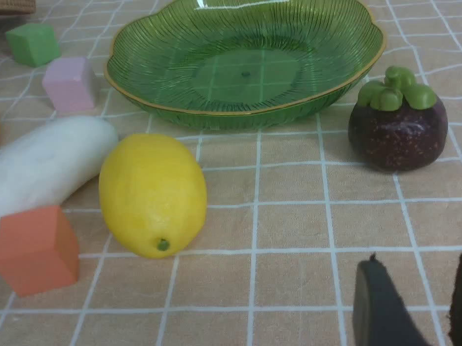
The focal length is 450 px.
(1) Planning a pinch grasp on the mangosteen: how wide is it? Report lengths in meters.
Solution: 0.067 meters
